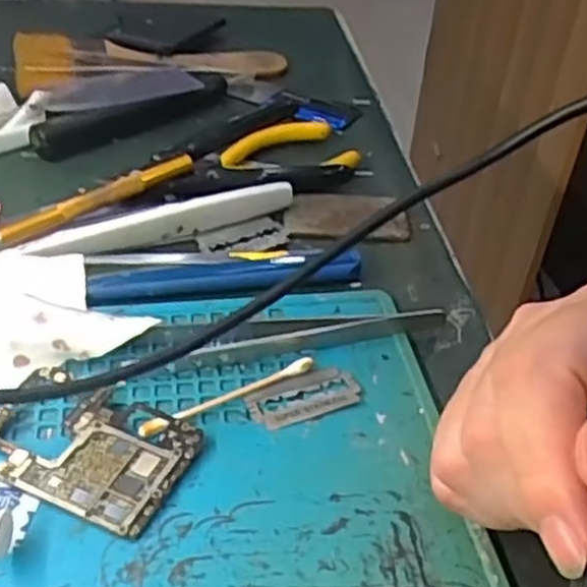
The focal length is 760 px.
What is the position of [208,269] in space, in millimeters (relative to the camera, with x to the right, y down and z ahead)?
(-36, -9, 331)

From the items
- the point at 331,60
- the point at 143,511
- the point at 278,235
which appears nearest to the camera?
the point at 143,511

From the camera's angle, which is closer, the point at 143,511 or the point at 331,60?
the point at 143,511

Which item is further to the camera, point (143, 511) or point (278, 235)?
point (278, 235)

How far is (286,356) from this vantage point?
0.961 feet

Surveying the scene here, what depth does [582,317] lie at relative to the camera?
7.26 inches

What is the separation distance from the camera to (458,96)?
3.836 feet

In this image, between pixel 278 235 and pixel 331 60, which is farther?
pixel 331 60

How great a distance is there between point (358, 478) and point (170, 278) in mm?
125

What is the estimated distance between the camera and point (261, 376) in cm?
28.8

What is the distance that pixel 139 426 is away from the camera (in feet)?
0.853

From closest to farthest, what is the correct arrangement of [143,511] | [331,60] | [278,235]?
[143,511] < [278,235] < [331,60]

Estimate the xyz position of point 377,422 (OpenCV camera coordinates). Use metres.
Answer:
(0.031, 0.048, 0.268)

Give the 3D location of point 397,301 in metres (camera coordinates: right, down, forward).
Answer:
(0.045, 0.005, 0.327)

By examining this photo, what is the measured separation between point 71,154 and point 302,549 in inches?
10.49

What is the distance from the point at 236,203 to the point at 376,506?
17.2cm

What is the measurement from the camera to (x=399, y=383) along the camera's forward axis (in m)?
0.285

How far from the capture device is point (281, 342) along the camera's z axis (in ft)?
0.956

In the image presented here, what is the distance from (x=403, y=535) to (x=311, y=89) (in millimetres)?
331

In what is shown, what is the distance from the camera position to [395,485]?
246 mm

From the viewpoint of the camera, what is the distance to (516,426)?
171 mm

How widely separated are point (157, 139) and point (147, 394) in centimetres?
20.0

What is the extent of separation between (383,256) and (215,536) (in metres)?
0.165
